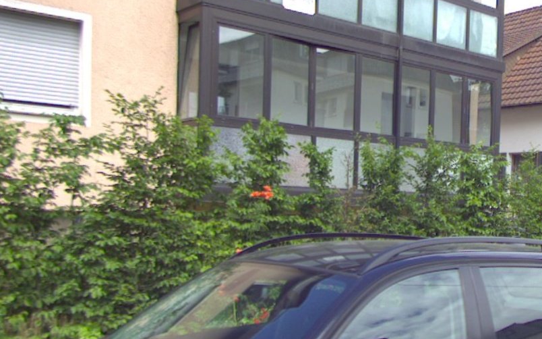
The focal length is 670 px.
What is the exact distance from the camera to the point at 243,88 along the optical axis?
12625 millimetres

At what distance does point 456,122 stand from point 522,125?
22.3 ft

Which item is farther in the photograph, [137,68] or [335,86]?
[335,86]

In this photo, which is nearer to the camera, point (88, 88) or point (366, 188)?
point (366, 188)

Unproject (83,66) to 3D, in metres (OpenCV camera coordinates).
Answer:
(-2.56, -1.37, 10.15)

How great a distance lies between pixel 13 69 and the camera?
9843 millimetres

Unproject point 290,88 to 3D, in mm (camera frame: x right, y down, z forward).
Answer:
(414, -1495, 13141)

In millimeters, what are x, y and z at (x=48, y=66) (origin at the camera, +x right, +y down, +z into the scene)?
(-3027, -1347, 10112)

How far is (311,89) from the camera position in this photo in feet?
36.6

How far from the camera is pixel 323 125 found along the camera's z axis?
44.2 feet

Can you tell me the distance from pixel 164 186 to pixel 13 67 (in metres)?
4.49

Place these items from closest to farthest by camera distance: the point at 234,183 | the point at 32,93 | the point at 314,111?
the point at 234,183 < the point at 32,93 < the point at 314,111

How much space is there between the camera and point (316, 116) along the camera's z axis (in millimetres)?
13414

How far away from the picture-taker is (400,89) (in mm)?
11927

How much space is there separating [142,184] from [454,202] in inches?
174

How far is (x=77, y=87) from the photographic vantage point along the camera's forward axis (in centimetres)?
1027

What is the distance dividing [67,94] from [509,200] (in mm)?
6398

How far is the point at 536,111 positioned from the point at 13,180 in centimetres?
1745

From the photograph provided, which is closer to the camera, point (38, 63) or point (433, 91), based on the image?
point (38, 63)

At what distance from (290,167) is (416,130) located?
8332 mm

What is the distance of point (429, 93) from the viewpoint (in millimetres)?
14852

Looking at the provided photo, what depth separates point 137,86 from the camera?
10537 mm

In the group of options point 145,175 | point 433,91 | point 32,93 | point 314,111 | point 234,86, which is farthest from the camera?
point 433,91
